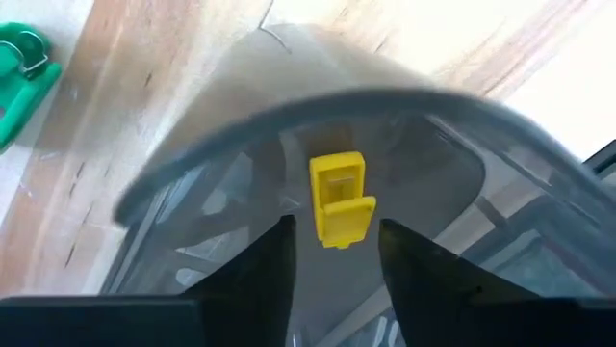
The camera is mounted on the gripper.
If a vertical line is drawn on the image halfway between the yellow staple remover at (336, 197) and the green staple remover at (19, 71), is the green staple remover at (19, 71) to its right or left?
left
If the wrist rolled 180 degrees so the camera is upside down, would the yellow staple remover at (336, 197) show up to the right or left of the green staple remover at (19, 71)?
left
